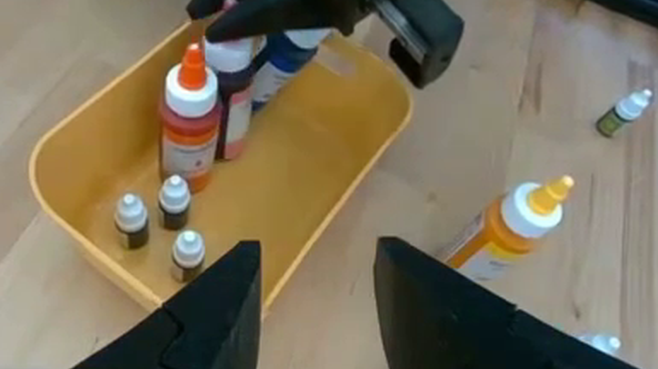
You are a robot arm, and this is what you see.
Is the tool tip left of the orange tray near x=322, y=132? (Y/N)
=> Y
left or right of the gripper, the yellow bottle near x=523, y=214? Answer in a sentence.
=> The side of the gripper that the yellow bottle near x=523, y=214 is on is the right.
distance from fingertips to the blue-capped bottle near x=287, y=52? Answer in a sentence.
=> The separation between the fingertips and the blue-capped bottle near x=287, y=52 measures 23.4 centimeters.
How far forward, along the gripper's axis, is the yellow bottle near x=523, y=214 from the tips of the jaws? Answer in a sentence.
=> Along the gripper's pointing direction, the yellow bottle near x=523, y=214 lies ahead of the fingertips by 16.9 centimeters.
